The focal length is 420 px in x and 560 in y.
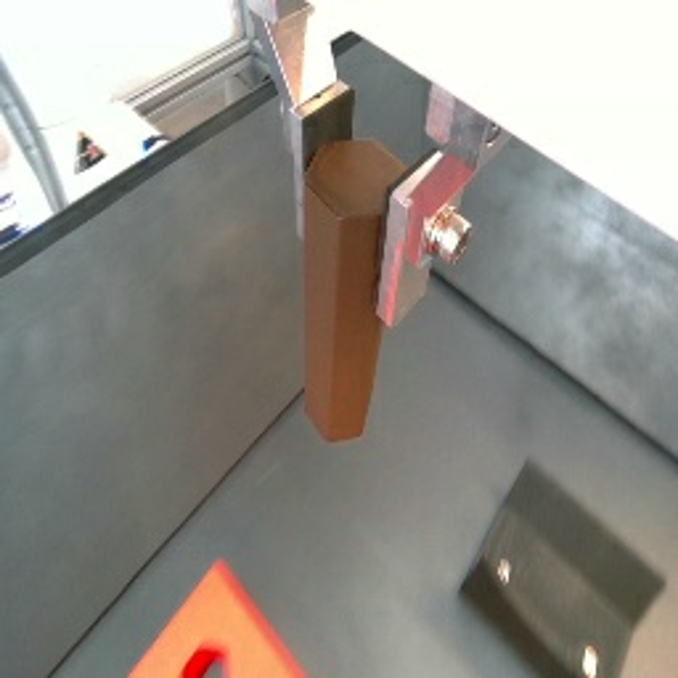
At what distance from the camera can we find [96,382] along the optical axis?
0.34 meters

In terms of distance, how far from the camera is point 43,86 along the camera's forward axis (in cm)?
40.6

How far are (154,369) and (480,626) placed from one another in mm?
322

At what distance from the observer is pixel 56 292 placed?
32.3cm

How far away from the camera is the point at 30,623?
31.4 centimetres

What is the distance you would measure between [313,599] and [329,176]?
0.30 m

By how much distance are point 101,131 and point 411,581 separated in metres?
0.48

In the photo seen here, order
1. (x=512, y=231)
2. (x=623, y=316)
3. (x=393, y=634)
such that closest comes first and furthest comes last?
(x=393, y=634), (x=623, y=316), (x=512, y=231)

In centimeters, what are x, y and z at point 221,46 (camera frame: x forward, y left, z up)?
(85.8, 22.9, 46.3)

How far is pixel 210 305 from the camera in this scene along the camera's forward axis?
0.39 metres

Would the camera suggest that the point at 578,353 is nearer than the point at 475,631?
No

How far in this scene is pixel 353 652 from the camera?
0.33m

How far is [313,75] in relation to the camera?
128 millimetres

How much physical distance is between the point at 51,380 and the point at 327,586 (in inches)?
10.12

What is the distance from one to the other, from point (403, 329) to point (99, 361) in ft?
1.04

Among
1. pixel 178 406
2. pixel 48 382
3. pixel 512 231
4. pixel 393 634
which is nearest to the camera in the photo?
pixel 48 382

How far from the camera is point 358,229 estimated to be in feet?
0.40

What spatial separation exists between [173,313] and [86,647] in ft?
0.71

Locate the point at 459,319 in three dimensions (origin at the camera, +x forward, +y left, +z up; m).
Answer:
(0.499, -0.155, 0.021)

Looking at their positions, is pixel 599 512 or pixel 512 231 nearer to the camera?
pixel 599 512

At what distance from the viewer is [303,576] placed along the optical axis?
362 millimetres

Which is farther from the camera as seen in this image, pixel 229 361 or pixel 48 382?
pixel 229 361

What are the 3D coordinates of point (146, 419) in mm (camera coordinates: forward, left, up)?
(359, 160, -51)
